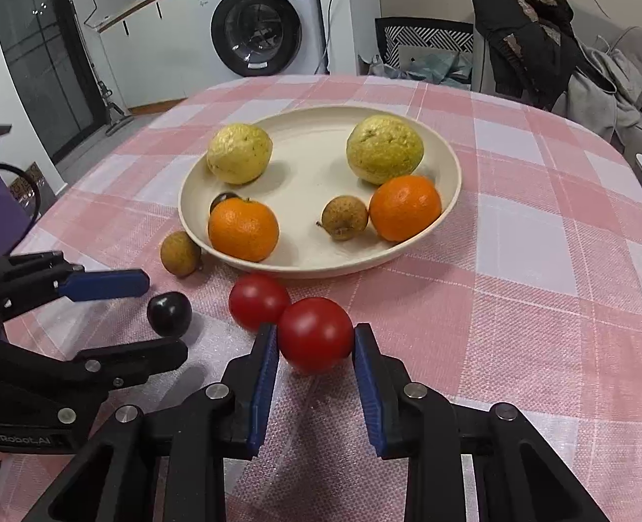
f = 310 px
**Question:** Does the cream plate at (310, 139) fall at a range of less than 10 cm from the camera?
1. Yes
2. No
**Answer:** 2

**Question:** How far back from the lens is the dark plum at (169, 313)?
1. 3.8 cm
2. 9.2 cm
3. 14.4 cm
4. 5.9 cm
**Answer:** 3

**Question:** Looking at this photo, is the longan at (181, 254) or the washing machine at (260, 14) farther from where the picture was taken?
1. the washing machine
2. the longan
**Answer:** 1

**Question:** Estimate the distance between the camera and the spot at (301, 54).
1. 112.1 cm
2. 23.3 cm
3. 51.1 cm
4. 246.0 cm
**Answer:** 1

